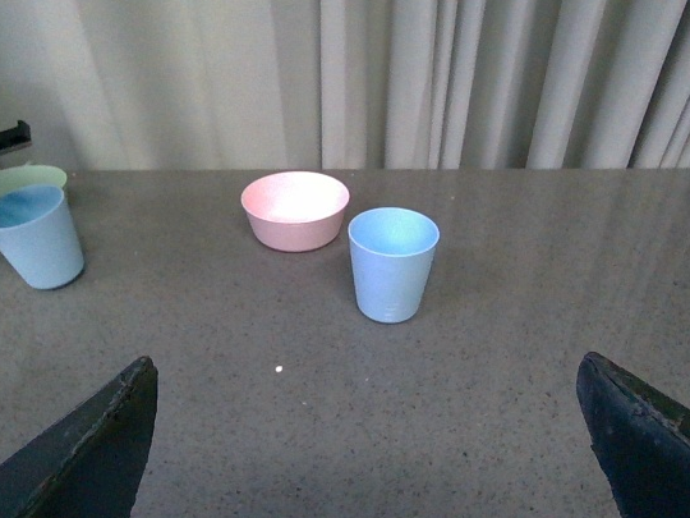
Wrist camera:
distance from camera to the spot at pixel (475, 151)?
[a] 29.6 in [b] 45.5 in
a
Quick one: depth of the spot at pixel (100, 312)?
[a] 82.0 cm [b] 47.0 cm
b
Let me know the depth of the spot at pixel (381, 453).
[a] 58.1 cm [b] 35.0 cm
b
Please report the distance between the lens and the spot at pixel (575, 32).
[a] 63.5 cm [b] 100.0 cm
a
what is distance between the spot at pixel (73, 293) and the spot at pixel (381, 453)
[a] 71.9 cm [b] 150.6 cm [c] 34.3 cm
c
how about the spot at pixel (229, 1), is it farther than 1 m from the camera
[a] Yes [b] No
b
